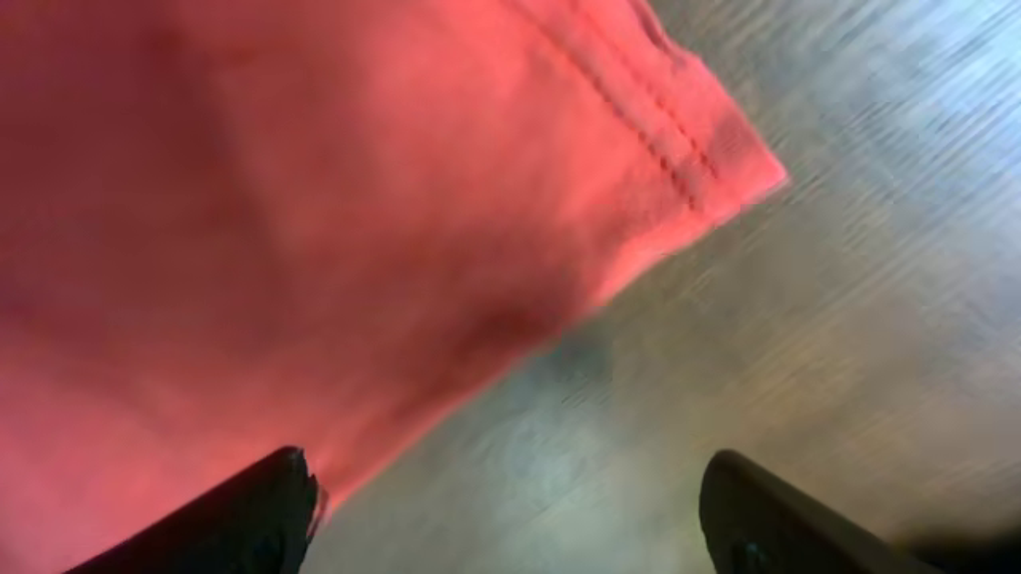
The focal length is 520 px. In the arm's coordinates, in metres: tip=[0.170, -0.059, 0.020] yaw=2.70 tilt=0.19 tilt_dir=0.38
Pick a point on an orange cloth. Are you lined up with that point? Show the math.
Orange cloth: pixel (335, 190)
Where the gripper would land: (524, 356)
Error right in the image ≈ -0.040 m
Error up in the image ≈ 0.040 m
Image right, in the arm's axes = (cos(yaw), sin(yaw)) = (cos(2.70), sin(2.70)) = (-0.904, 0.427)
Image up, in the arm's axes = (-sin(yaw), cos(yaw)) = (-0.427, -0.904)
Move = error right × image right + error up × image up = -0.040 × (-0.904, 0.427) + 0.040 × (-0.427, -0.904) = (0.019, -0.053) m
Goal = tip + move = (0.170, -0.059) + (0.019, -0.053) = (0.189, -0.112) m
Distance to move = √(0.019² + (-0.053)²) = 0.056 m
Lined up (within 0.02 m)? 0.056 ≥ 0.02, so no
